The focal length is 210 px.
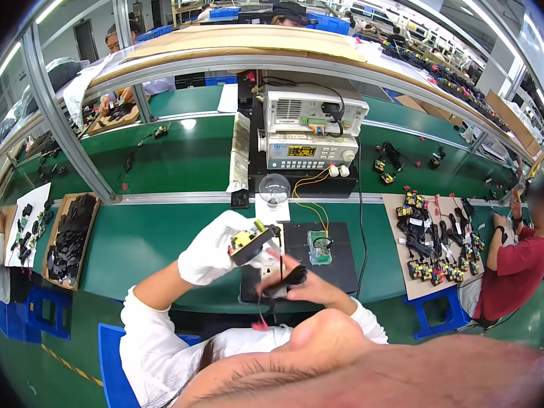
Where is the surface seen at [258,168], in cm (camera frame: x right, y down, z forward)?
(-3.3, -9.0, 51.9)

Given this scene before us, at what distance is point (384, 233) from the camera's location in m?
0.559

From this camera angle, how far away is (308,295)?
0.329 metres

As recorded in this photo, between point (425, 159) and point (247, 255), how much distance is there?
3.305ft

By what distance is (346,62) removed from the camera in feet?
0.924

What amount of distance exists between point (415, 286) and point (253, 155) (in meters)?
0.598

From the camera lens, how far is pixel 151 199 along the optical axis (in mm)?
566

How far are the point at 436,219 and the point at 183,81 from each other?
3.326 m

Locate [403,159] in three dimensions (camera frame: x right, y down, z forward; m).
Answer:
(0.569, -0.198, 0.765)

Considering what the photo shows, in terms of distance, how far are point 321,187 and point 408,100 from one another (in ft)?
5.330

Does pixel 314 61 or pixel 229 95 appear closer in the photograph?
pixel 314 61

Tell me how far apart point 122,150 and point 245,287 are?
0.726 meters

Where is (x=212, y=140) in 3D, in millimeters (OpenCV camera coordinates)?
(-260, -280, 859)

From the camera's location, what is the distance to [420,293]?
1.481 ft

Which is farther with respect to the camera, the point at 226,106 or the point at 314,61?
the point at 226,106

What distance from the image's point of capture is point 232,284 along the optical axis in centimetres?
44.6

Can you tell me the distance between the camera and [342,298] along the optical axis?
1.193 feet

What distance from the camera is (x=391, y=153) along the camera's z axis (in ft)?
2.557

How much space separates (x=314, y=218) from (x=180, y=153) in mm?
575

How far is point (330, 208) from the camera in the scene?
576 mm
